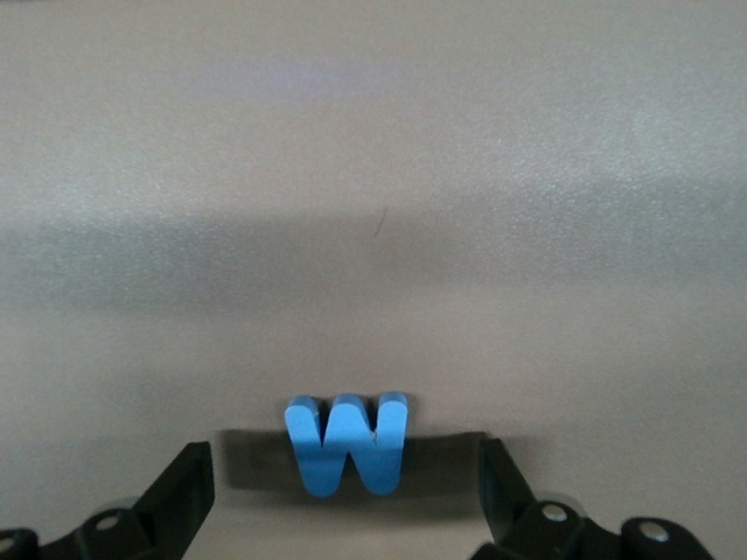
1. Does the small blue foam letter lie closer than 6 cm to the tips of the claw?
yes
